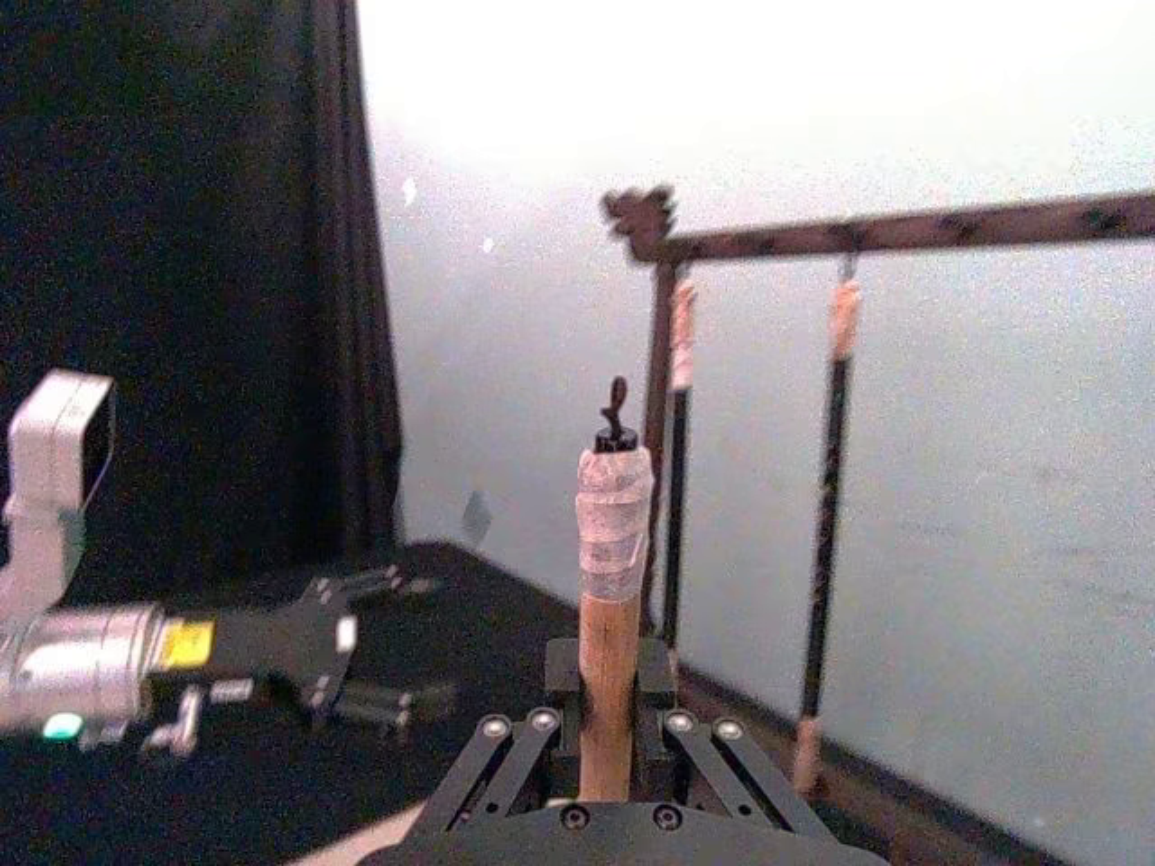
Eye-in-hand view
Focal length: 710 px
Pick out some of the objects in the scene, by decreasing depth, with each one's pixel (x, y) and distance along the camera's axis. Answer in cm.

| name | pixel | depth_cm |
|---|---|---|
| black curtain | [188, 215] | 87.3 |
| dark wooden rack | [643, 219] | 36.5 |

